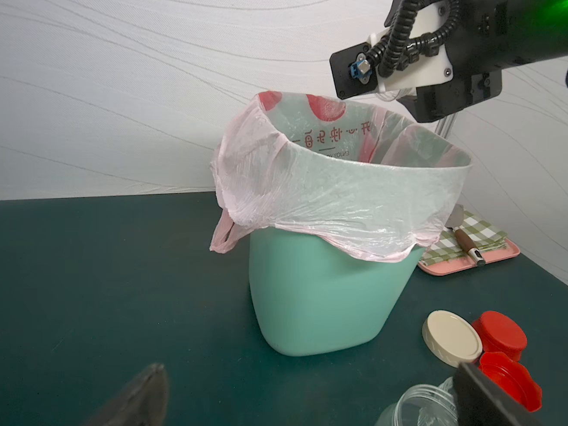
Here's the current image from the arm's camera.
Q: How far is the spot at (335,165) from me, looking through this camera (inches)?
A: It's about 8.5 in away.
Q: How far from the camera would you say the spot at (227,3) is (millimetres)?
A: It's roughly 497 mm from the lens.
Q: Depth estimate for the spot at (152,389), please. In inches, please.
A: The depth is 3.5 in.
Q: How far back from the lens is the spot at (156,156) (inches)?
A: Somewhere near 23.3 in.
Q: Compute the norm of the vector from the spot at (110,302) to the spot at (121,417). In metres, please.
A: 0.376 m or so.
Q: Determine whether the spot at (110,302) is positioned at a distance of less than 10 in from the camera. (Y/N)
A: N.
